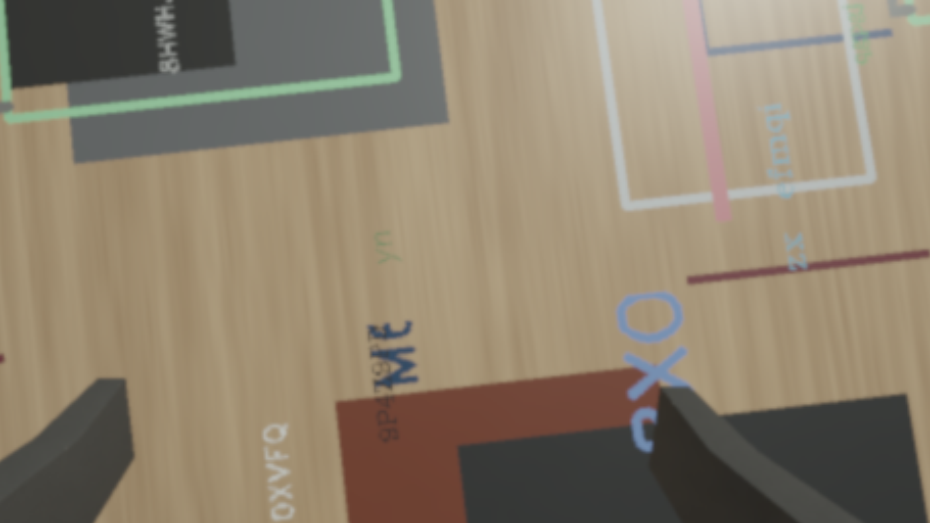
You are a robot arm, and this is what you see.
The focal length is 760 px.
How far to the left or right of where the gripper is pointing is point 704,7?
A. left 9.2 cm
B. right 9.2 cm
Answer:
B
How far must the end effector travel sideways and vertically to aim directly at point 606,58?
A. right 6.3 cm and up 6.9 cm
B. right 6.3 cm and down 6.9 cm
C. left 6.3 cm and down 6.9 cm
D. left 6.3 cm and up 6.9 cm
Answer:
A
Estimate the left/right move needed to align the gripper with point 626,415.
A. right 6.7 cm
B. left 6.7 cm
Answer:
A
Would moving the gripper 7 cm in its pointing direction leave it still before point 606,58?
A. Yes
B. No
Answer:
A
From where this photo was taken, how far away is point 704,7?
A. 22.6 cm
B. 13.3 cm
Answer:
A
